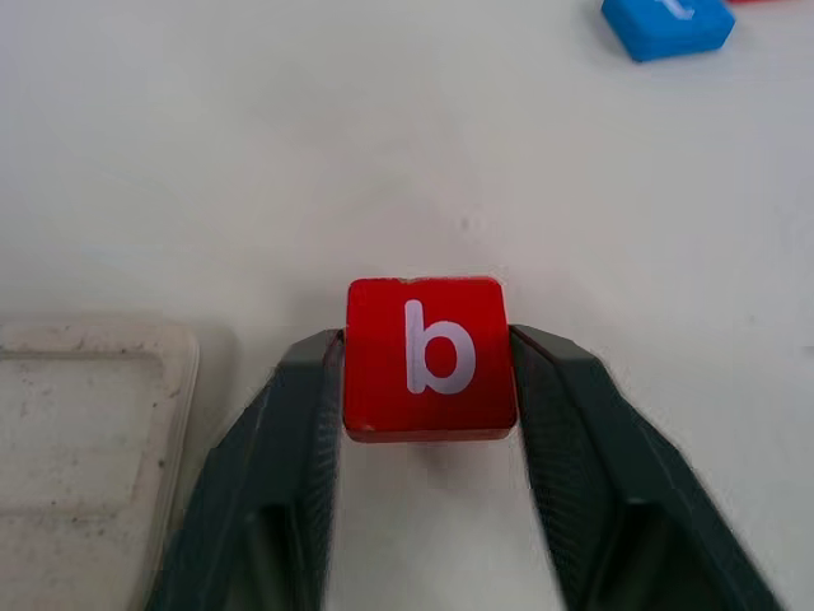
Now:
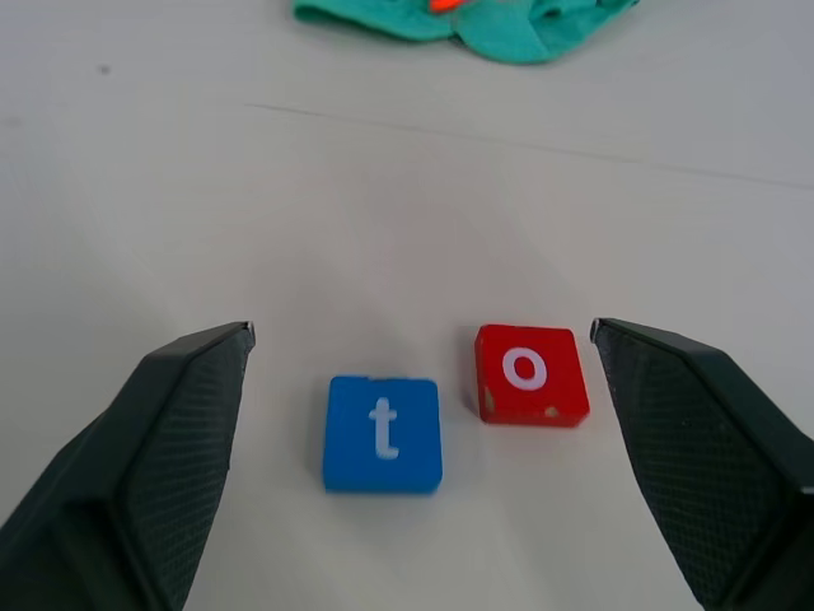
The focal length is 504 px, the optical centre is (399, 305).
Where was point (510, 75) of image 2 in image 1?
out of view
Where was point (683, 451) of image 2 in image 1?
on the gripper
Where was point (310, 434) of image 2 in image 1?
[581, 26]
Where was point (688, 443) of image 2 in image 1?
on the gripper
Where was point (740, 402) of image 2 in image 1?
on the gripper
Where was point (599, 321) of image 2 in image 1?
on the gripper
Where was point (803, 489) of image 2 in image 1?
on the gripper
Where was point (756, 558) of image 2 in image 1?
on the gripper
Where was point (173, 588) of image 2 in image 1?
on the gripper
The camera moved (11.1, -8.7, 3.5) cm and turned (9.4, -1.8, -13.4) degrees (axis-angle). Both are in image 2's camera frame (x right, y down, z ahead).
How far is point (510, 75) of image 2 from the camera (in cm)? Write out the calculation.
Same point in image 1: out of view, so can't triangulate
Depth by eye ≈ 26.8 cm
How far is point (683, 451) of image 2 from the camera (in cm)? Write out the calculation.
Same point in image 1: it moves with the camera, so can't triangulate
Depth by eye ≈ 7.2 cm
